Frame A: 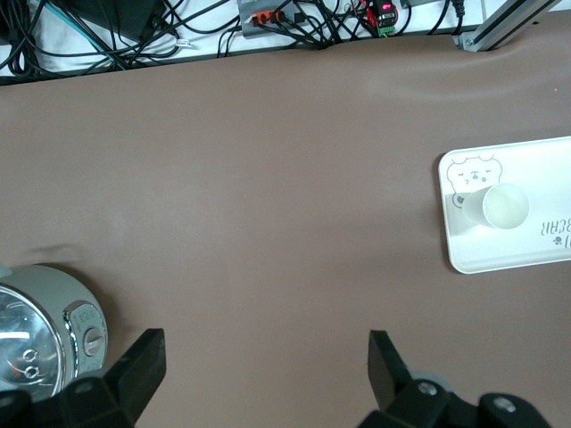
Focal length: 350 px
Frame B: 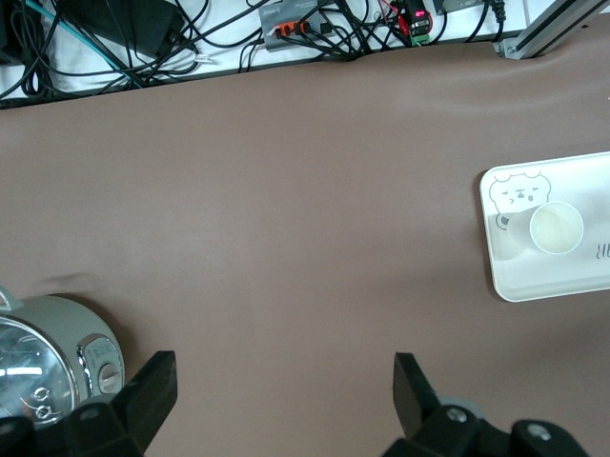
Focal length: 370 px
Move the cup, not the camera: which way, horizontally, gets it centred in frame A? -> Left
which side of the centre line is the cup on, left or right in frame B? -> Right
